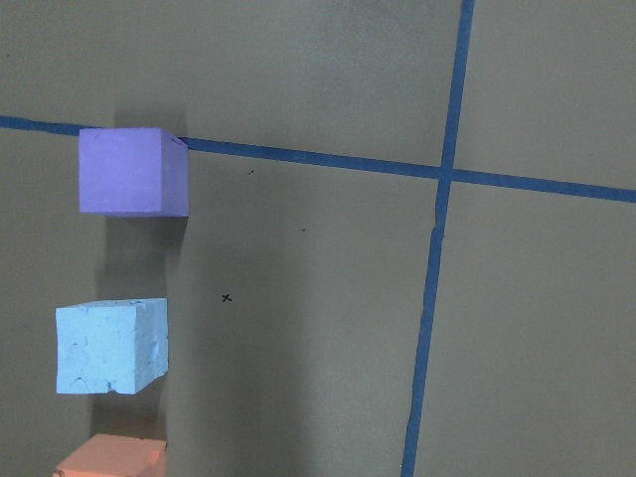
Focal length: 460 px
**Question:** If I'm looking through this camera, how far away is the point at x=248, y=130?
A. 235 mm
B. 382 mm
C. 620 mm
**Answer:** B.

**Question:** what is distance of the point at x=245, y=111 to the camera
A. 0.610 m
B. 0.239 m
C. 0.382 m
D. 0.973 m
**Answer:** C.

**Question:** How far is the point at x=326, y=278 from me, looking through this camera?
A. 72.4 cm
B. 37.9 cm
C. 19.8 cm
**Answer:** B.

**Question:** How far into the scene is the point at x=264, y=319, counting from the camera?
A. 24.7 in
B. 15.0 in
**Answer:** B.

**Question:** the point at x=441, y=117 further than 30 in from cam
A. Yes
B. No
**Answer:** B.

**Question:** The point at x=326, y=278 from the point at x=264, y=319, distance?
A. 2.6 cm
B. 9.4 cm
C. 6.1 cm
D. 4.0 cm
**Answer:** C.

